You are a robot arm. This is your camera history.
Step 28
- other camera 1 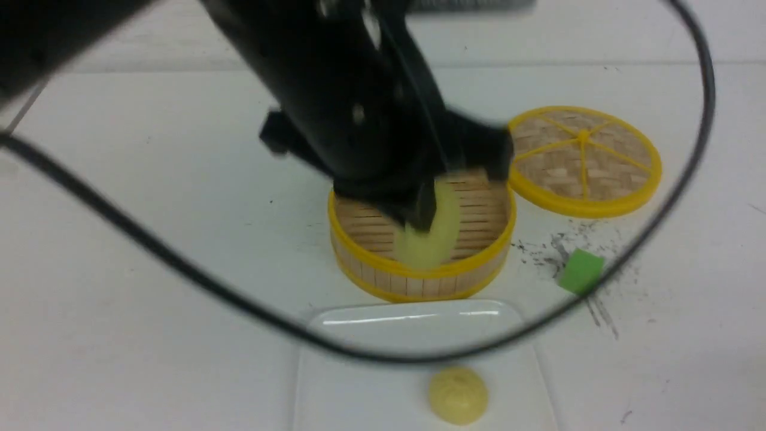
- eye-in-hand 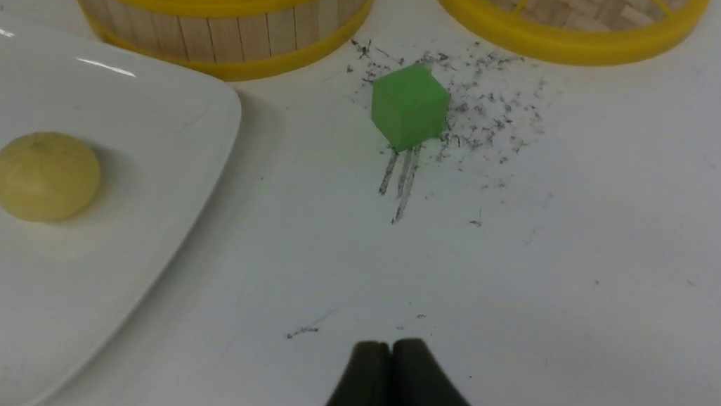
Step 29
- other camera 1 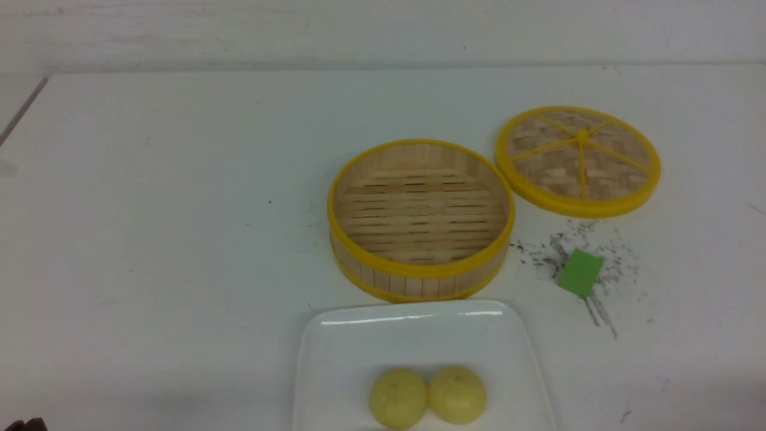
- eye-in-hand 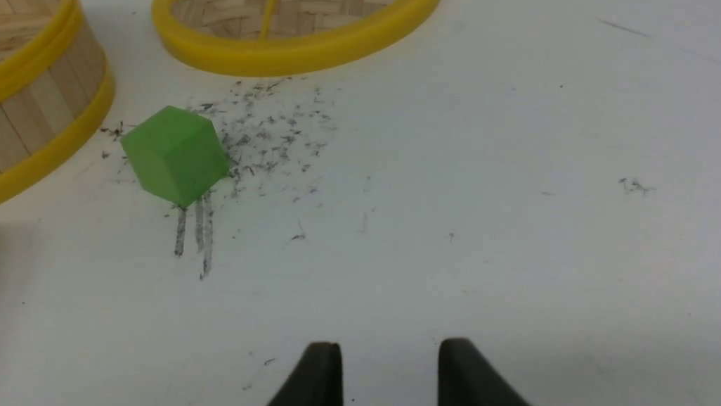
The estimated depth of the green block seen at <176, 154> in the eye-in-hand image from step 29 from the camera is 12.5 in.
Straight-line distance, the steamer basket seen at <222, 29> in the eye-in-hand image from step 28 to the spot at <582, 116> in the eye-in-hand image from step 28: 9.5 in.
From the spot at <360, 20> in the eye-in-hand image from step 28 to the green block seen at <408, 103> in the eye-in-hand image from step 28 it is 4.7 in.
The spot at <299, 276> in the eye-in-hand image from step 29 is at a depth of 11.4 in.
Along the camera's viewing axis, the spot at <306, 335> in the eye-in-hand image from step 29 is 10.4 in out.
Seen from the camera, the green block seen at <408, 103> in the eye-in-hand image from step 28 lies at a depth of 15.0 in.
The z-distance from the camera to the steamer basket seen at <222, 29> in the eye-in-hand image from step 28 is 15.9 in.
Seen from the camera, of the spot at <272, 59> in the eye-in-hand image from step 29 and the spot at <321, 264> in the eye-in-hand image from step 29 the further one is the spot at <272, 59> in the eye-in-hand image from step 29.
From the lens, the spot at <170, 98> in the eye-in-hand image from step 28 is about 15.9 in away.
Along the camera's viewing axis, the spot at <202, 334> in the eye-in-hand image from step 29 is 10.7 in out.
